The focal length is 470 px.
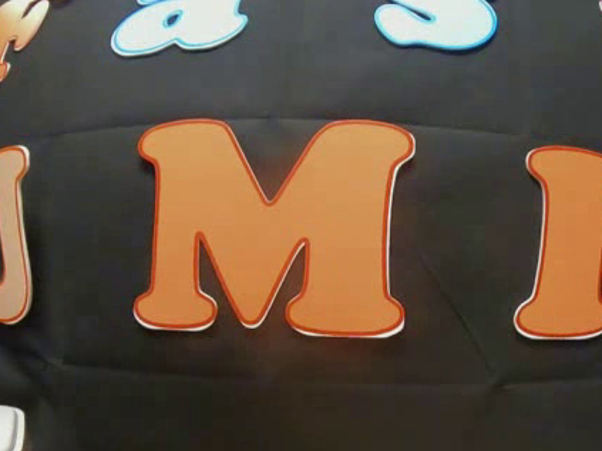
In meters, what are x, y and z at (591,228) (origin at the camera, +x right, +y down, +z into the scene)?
(0.463, -0.015, 0.644)

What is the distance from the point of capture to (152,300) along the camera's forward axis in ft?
2.202

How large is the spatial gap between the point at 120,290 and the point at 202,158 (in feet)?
0.851

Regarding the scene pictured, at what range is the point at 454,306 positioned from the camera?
25.32 inches

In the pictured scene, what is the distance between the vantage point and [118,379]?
66.7 centimetres

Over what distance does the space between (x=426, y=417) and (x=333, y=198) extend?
1.325 ft

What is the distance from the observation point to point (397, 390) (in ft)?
2.089

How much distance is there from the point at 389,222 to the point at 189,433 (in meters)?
0.484

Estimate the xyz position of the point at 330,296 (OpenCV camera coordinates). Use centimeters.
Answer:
(4.2, 11.5, 65.2)

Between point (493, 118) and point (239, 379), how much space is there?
601 mm

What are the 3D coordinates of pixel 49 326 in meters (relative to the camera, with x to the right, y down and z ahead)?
(-0.433, 0.166, 0.682)

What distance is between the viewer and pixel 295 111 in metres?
0.677

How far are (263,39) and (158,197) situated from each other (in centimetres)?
32.5

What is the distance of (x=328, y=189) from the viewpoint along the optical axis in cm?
66.5

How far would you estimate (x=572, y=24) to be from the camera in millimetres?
679

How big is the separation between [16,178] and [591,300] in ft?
3.289

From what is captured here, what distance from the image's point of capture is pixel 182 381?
660 mm

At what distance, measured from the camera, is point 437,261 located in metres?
0.650
